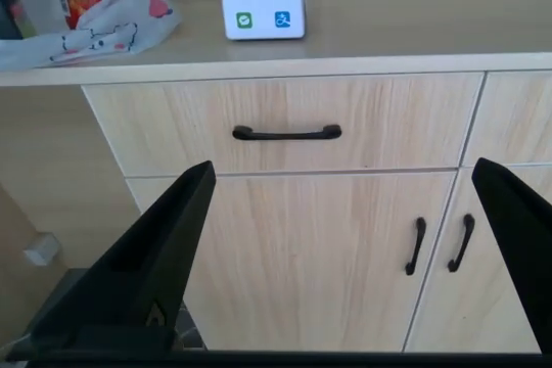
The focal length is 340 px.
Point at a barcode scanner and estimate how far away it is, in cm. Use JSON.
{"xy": [264, 20], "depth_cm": 38.8}
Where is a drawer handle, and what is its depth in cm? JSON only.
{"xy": [286, 136], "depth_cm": 40.0}
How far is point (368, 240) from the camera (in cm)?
56.2
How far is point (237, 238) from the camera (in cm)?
54.6
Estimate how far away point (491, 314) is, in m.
0.747
